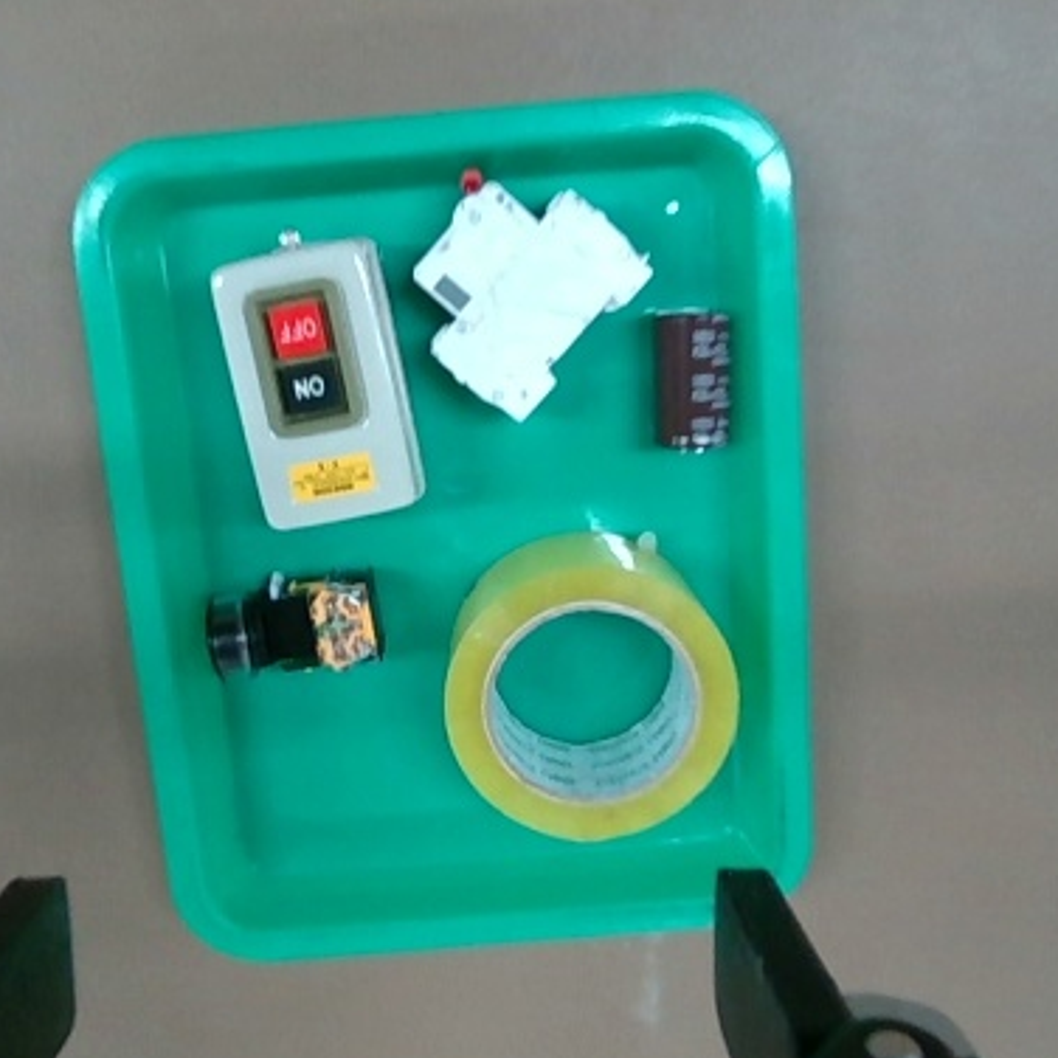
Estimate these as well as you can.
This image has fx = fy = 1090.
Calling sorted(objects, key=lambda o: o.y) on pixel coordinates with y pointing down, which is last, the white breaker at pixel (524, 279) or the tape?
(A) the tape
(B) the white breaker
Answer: (A) the tape
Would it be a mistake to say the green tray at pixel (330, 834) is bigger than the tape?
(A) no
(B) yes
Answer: (A) no
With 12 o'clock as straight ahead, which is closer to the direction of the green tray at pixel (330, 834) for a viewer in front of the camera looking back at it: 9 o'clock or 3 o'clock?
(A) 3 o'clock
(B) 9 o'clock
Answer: (A) 3 o'clock
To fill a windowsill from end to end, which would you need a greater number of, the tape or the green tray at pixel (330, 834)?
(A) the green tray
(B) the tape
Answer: (B) the tape
